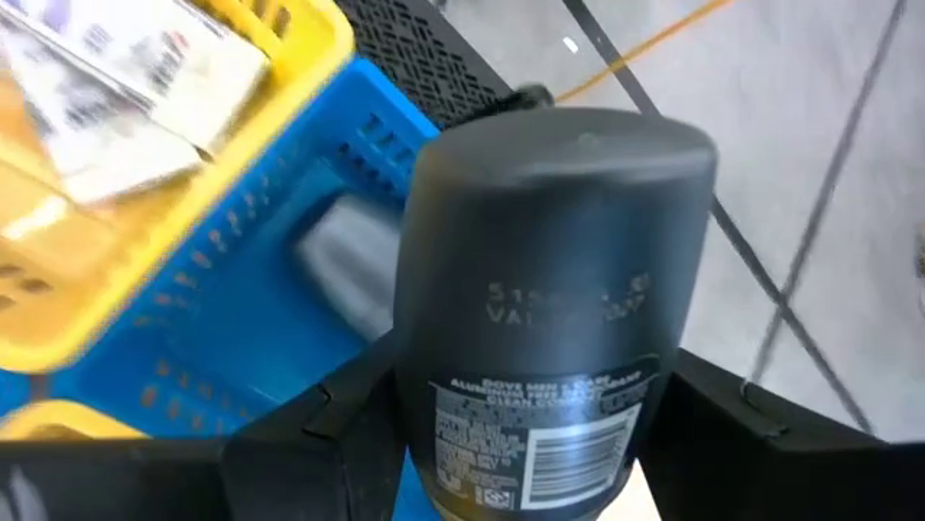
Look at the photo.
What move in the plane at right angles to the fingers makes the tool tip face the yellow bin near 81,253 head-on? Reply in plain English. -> It needs 12.9 cm to the left and 0.8 cm up.
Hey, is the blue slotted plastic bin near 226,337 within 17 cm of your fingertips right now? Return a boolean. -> True
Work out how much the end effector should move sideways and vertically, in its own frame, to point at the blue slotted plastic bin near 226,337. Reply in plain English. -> The alignment correction needed for the blue slotted plastic bin near 226,337 in the end effector's frame is 9.6 cm to the left and 2.7 cm down.
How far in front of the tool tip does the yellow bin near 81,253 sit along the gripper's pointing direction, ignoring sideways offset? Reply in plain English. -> 3.8 cm more.
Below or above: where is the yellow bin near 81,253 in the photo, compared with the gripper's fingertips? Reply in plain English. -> In the photo, the yellow bin near 81,253 is above the gripper's fingertips.
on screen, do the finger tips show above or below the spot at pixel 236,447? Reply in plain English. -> The finger tips appear above the spot at pixel 236,447 in the photo.
